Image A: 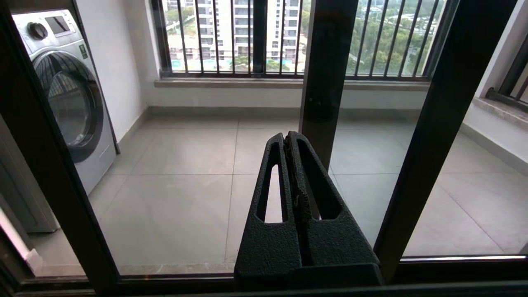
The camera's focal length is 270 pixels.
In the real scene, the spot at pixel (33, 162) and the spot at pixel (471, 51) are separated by 86.7 centimetres, point to point.
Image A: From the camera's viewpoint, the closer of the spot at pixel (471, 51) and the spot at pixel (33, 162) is the spot at pixel (471, 51).
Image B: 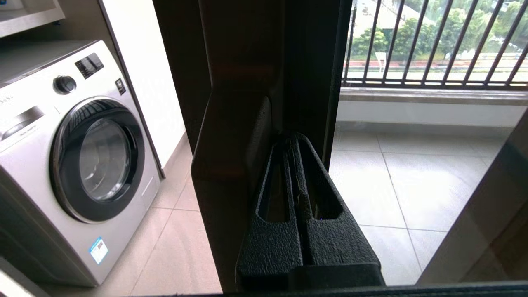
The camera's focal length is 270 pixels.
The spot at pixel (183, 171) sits 168.1 centimetres from the camera.
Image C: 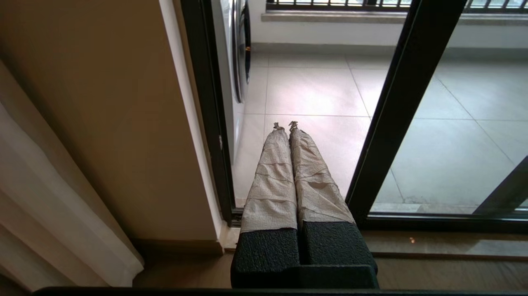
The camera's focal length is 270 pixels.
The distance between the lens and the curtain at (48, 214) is 82.2 centimetres.
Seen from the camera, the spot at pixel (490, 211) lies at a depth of 104.8 centimetres.
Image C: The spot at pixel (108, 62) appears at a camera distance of 57.6 centimetres.
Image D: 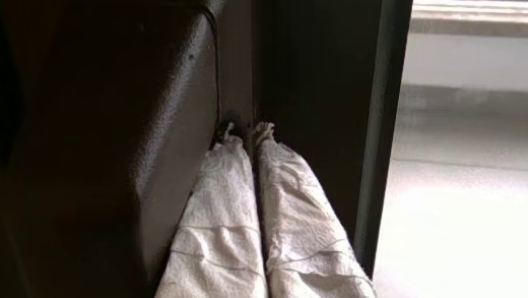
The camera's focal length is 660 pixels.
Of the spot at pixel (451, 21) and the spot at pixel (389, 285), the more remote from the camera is the spot at pixel (451, 21).
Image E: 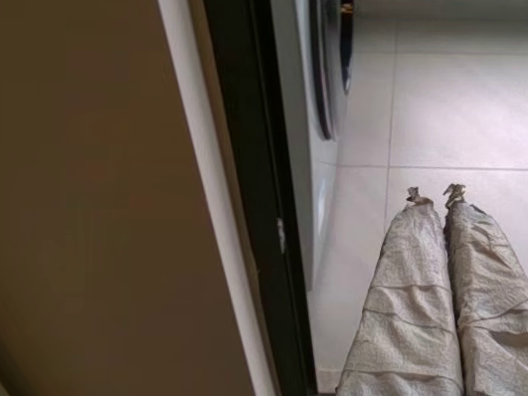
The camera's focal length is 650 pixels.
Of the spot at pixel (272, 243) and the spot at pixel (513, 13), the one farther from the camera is the spot at pixel (513, 13).
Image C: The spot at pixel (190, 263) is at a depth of 116.7 centimetres.
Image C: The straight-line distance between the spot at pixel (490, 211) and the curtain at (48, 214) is 158.6 centimetres.
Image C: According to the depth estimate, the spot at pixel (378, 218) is 113.4 centimetres from the camera.
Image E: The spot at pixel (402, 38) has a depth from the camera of 217.7 centimetres.
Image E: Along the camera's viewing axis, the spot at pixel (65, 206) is 78.6 centimetres out.
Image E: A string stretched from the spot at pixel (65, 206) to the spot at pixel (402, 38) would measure 164.9 centimetres.
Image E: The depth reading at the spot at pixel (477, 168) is 168.3 centimetres.
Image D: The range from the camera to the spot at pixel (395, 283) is 160.3 centimetres.
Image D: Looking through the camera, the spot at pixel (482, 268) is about 164.7 centimetres away.
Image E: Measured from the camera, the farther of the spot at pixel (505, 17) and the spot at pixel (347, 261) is the spot at pixel (505, 17).
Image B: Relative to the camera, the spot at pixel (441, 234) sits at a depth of 135.0 centimetres.
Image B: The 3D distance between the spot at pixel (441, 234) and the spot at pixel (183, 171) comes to 150.2 centimetres.
